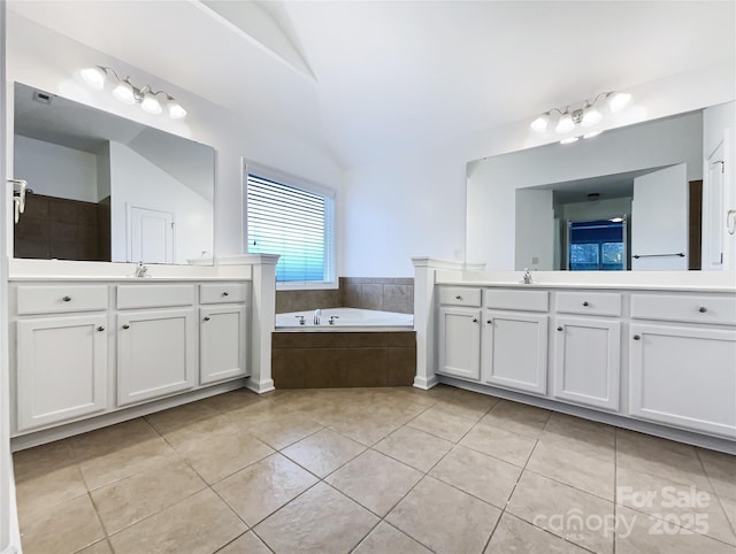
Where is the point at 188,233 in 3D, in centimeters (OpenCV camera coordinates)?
(-140, -34, 253)

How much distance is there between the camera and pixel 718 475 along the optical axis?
1453 millimetres

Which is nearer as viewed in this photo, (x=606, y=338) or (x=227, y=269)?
(x=606, y=338)

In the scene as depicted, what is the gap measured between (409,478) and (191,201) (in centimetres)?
244

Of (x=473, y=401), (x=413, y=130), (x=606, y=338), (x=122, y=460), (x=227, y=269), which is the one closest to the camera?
(x=122, y=460)

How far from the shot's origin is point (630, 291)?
6.04 ft

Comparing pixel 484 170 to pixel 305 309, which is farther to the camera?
pixel 305 309

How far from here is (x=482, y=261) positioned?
2883 millimetres

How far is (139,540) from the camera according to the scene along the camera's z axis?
1064 millimetres

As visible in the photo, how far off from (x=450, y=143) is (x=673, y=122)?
1.57m

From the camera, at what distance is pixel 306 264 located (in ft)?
11.8

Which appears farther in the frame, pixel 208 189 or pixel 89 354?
pixel 208 189

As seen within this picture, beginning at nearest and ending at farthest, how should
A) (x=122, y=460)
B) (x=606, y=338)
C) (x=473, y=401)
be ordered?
1. (x=122, y=460)
2. (x=606, y=338)
3. (x=473, y=401)

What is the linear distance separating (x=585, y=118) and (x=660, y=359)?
172 centimetres

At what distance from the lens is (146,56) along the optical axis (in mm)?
2268

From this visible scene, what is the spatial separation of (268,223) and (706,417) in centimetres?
336

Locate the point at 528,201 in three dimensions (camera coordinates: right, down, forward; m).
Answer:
(1.30, -0.61, 2.65)

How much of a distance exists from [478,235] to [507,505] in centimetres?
213

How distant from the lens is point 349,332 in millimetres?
2512

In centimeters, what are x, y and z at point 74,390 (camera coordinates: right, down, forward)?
(-151, 58, 168)

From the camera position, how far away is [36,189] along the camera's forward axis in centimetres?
189

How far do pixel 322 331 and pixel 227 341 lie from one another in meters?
0.68

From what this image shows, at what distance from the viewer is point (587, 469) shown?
148cm
